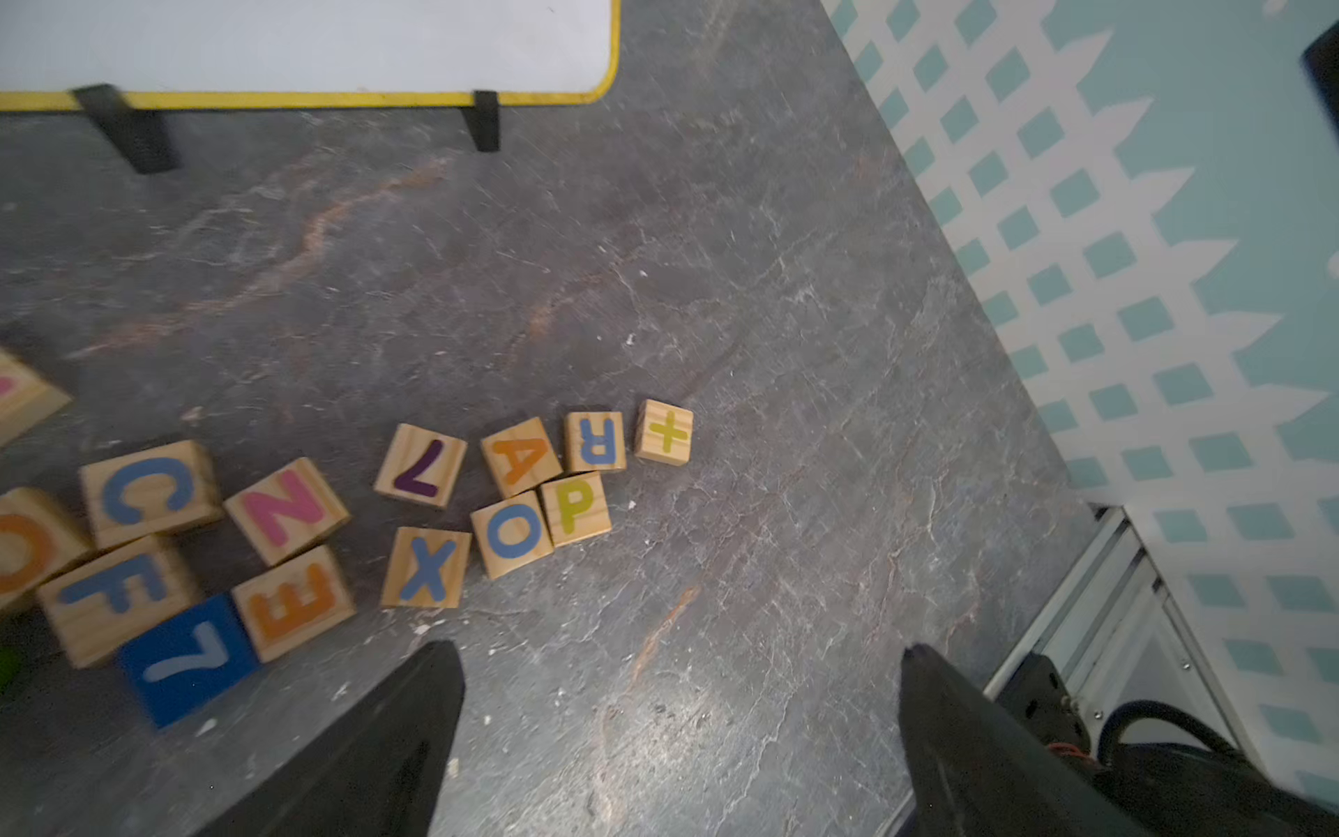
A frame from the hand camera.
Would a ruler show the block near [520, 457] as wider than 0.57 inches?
yes
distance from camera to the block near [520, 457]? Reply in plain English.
The camera is separated from the block near [520, 457] by 23.1 centimeters.
